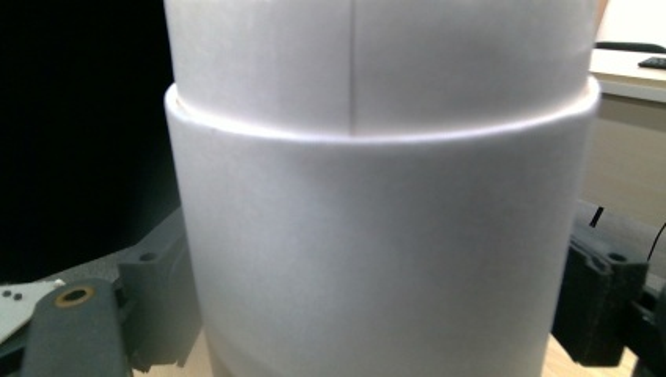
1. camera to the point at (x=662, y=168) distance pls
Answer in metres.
1.23
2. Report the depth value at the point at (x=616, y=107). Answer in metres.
1.27
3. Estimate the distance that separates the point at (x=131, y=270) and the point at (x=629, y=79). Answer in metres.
1.66
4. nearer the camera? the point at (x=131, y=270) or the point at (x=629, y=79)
point at (x=131, y=270)
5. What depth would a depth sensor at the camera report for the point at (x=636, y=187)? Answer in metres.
1.30
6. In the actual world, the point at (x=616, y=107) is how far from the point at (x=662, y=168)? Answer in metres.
0.27
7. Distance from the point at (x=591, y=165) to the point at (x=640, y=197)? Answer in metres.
0.20
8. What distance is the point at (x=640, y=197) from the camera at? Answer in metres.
1.31
